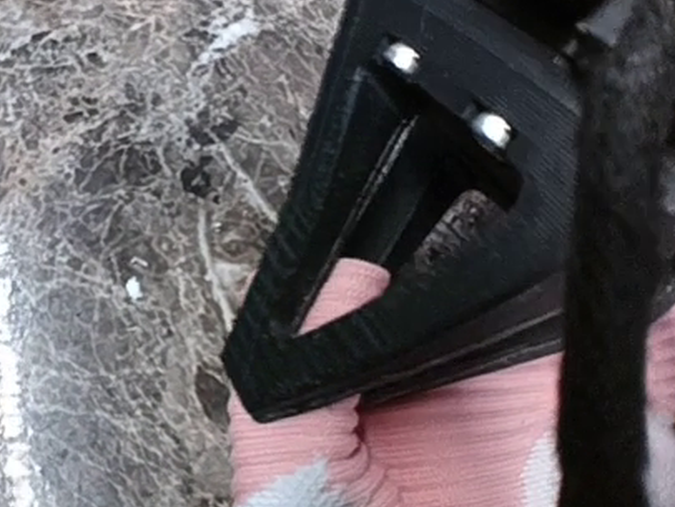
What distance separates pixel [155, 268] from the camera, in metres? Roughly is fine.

Approx. 0.13m

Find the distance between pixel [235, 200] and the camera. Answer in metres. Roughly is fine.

Approx. 0.14m

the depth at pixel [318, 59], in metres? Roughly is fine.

Approx. 0.17m

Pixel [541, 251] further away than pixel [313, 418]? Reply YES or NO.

NO

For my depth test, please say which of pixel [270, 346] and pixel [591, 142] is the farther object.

Pixel [270, 346]

